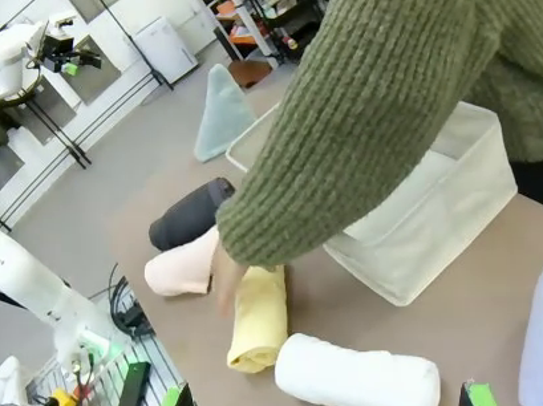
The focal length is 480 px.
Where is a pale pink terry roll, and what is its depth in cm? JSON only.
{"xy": [178, 271], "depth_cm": 86.5}
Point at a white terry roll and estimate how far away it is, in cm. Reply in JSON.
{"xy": [393, 388], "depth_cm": 54.5}
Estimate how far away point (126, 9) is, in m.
3.767
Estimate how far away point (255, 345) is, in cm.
66.8
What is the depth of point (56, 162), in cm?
402.5
